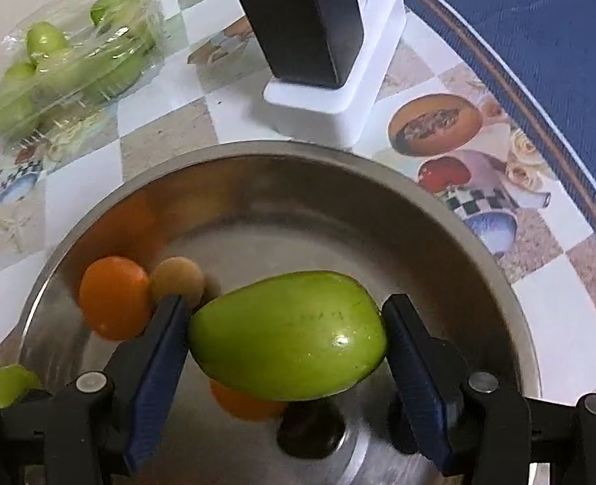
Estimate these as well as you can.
* **estimated depth of the white block at pixel (x=342, y=97):** 18.8 centimetres
* **camera depth of point (x=251, y=249):** 19.6 centimetres
* **point (x=100, y=94) vs the black charger at pixel (x=300, y=20) farther:** point (x=100, y=94)
* **farther one between point (x=474, y=155) and point (x=429, y=55):** point (x=429, y=55)
* **point (x=475, y=198) depth:** 18.2 centimetres
* **depth to point (x=395, y=310):** 10.6 centimetres
